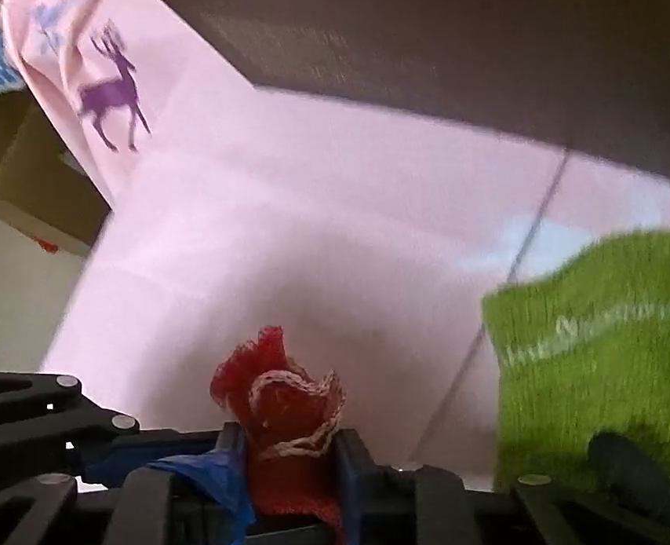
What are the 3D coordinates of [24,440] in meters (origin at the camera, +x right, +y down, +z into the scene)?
(-0.087, 0.047, 0.143)

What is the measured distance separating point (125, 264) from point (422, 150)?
153 millimetres

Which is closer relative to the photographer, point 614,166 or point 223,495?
point 223,495

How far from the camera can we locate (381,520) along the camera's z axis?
9.2cm

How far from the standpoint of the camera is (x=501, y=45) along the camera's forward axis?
0.456 ft

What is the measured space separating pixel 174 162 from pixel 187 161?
1.0 centimetres

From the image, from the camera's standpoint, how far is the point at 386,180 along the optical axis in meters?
0.220

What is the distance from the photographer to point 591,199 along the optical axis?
7.08 inches

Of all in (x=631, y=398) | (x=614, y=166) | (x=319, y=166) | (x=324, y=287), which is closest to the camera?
(x=631, y=398)

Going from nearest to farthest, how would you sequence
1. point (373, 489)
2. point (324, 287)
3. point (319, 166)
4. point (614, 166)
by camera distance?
point (373, 489) < point (614, 166) < point (324, 287) < point (319, 166)

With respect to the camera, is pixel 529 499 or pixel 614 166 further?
pixel 614 166

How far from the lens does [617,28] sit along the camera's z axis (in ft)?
0.359

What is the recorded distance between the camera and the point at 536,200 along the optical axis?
189 millimetres

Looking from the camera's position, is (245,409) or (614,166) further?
(614,166)

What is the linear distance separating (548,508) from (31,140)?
1175 millimetres

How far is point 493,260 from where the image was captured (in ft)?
0.620

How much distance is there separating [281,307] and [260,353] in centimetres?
7.0

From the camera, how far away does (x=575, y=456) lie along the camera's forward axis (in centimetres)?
13.1

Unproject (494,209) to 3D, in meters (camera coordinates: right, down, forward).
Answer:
(0.055, -0.022, 0.195)

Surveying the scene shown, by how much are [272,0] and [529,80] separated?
0.079m

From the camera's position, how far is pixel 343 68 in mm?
201

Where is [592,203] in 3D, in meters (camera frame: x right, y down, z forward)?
(0.085, -0.023, 0.179)

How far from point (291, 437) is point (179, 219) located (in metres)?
0.155
